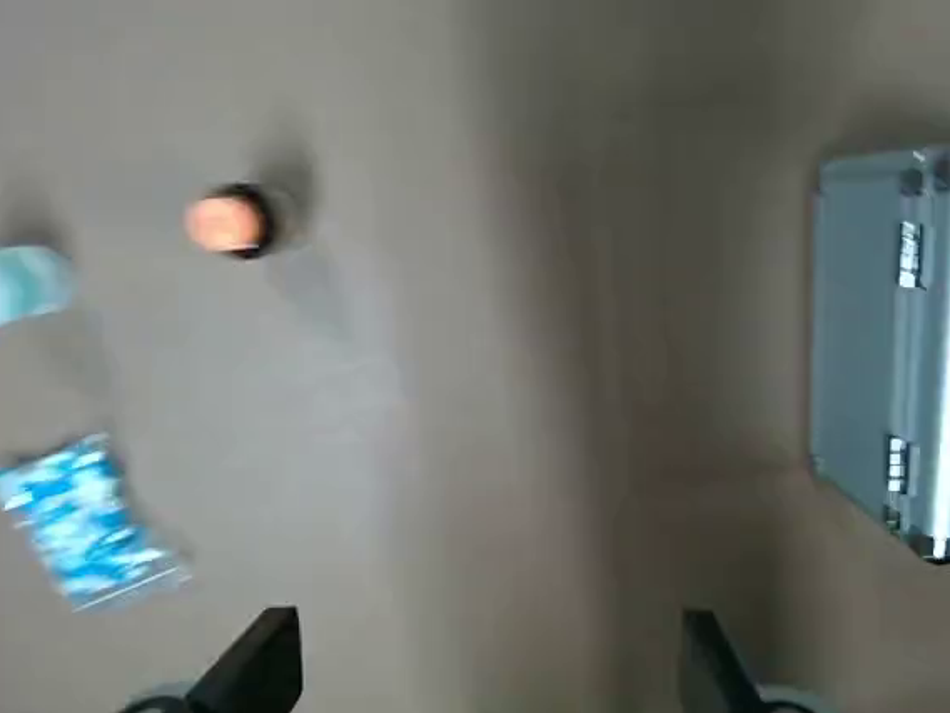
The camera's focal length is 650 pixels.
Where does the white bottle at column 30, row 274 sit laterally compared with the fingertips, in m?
Something like 0.319 metres to the left.

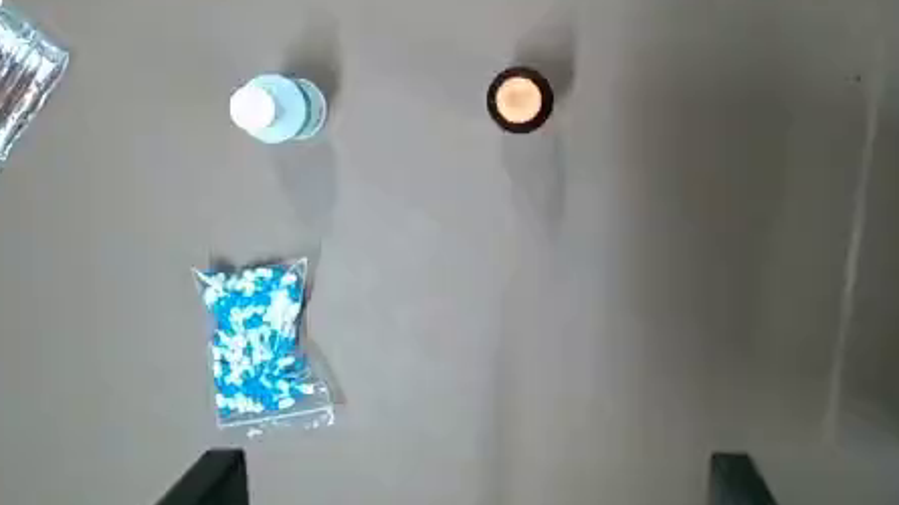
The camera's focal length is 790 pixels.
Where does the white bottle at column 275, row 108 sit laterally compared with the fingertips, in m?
Something like 0.160 metres to the left.

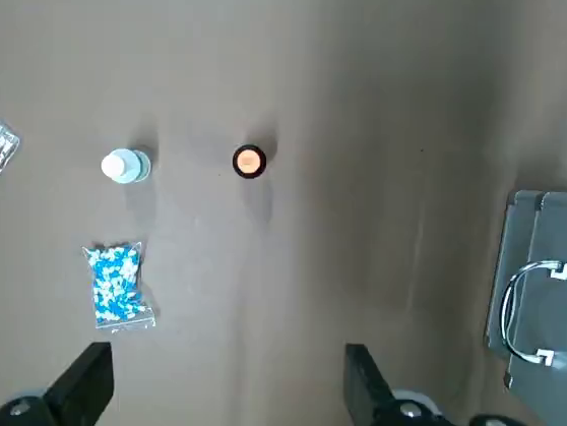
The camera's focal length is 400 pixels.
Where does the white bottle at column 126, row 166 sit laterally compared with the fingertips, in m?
Something like 0.159 metres to the left.

